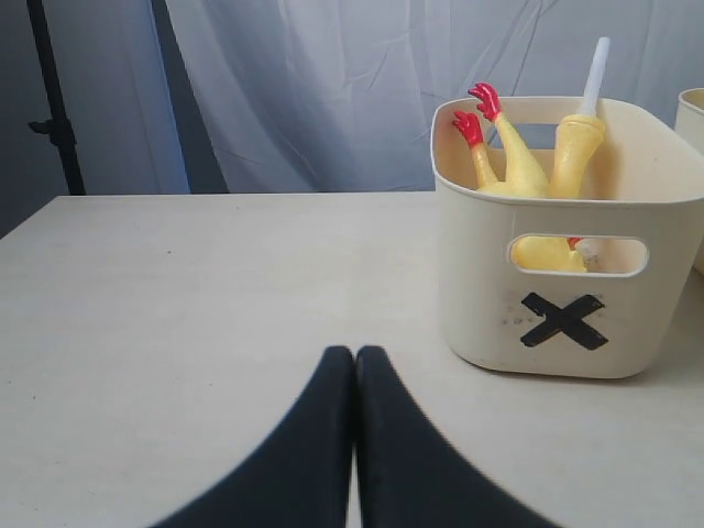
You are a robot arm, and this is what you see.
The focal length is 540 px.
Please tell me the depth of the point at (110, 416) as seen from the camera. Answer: 0.379 m
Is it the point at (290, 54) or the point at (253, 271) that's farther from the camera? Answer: the point at (290, 54)
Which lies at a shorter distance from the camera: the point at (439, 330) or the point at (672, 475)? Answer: the point at (672, 475)
